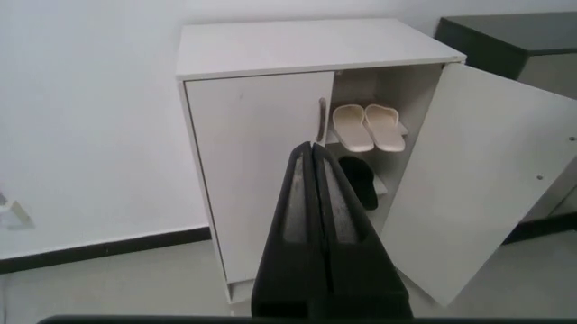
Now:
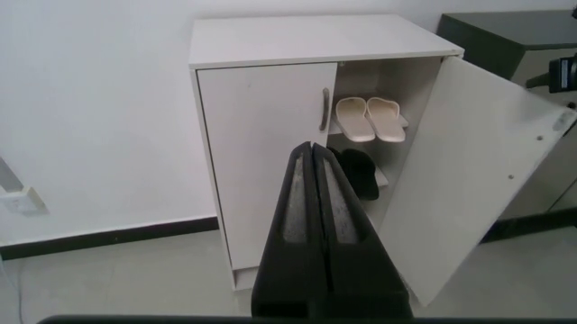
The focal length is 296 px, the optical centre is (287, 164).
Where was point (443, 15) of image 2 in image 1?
[442, 19]
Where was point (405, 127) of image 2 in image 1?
[404, 135]
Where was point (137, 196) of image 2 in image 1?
[128, 207]
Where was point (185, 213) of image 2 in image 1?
[178, 223]
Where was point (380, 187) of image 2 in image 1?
[379, 196]
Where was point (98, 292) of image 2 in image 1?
[88, 307]
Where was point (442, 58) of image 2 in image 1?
[443, 65]
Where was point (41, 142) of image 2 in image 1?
[24, 154]
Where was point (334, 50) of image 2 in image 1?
[330, 58]
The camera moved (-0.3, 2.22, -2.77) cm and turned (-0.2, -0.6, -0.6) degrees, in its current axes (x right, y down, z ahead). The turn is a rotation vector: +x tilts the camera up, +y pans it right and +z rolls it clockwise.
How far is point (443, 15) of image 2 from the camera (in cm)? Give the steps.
Match in image 1: (442, 19)
Lens distortion: small
With the camera's turn undone = (442, 19) rotated by (0.2, 0.6, 0.6) degrees = (448, 19)
Shift in x = 448 - 443 = 5 px, too small to triangulate
Depth ≈ 76.2 cm
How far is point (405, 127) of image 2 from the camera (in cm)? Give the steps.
Match in image 1: (404, 135)
Lens distortion: small
With the camera's turn undone = (404, 135) rotated by (0.2, 0.6, 0.6) degrees = (408, 135)
Shift in y = 135 - 127 = 8 px, too small to triangulate
Depth ≈ 71.2 cm
